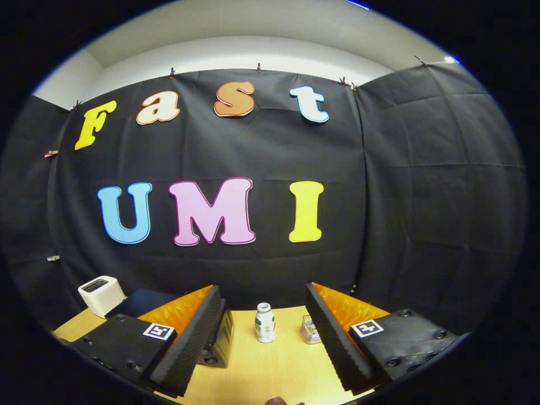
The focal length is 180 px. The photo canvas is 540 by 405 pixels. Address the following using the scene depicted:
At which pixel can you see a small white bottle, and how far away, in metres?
(265, 322), 0.418 metres

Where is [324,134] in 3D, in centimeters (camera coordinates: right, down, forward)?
(28.2, -40.7, 86.7)

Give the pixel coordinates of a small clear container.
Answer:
(310, 331)

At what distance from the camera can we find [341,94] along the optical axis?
90.7 cm

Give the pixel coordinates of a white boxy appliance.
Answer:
(101, 294)

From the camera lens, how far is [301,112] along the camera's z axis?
2.771 feet

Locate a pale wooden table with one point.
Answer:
[265,377]

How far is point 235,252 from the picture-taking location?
76.5 cm

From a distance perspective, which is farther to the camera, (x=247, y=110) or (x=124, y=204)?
(x=247, y=110)

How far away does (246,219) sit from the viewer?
30.60 inches

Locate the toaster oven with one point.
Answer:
(220, 342)

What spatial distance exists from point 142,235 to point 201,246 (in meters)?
0.295

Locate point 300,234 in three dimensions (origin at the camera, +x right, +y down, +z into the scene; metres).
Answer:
(0.141, 0.166, 0.827)

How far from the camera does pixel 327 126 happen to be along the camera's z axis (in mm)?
872

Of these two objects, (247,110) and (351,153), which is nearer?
(247,110)

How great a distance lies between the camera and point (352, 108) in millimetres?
916

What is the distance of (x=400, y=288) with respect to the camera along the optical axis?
64.4 cm

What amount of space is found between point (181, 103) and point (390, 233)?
125.9 cm

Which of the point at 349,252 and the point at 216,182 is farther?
the point at 349,252

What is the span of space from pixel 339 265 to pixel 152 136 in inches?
46.91

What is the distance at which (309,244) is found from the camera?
83.6cm

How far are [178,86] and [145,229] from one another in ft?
2.811
